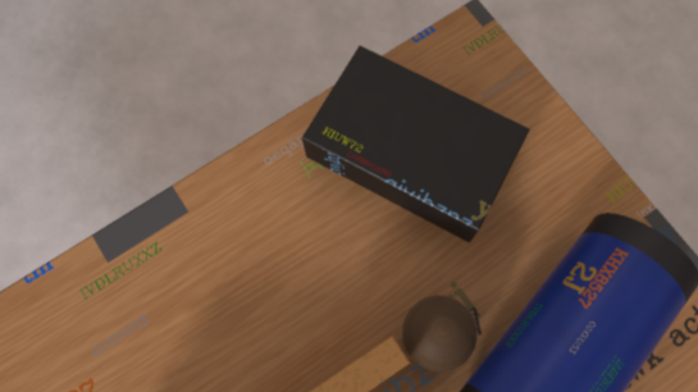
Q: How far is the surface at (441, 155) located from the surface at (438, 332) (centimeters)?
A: 10.5
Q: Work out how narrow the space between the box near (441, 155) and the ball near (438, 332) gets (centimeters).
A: 4.0
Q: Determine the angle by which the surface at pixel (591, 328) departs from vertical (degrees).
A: 81
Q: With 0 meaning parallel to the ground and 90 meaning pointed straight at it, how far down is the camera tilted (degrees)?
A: 74
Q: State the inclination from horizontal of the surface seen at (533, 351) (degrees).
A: 37
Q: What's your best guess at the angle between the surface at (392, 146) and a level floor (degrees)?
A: 0
